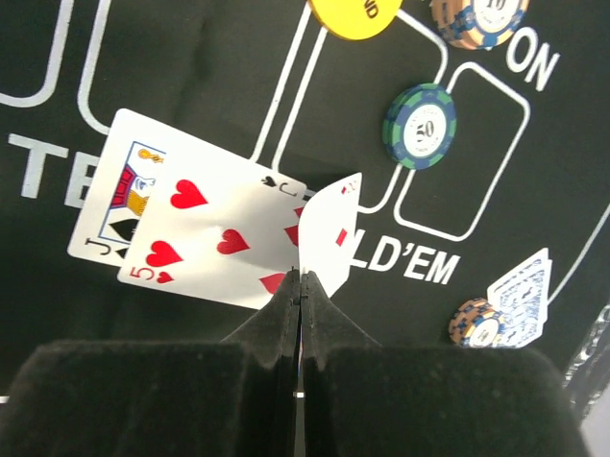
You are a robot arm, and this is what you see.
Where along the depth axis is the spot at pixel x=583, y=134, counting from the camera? 26.2 centimetres.
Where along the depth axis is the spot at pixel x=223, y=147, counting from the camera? 16.1 centimetres.
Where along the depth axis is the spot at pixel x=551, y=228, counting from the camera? 28.8 centimetres.
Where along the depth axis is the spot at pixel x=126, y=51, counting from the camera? 13.3 centimetres.
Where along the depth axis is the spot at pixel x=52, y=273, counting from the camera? 15.0 centimetres.
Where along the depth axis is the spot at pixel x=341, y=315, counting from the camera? 9.9 centimetres.
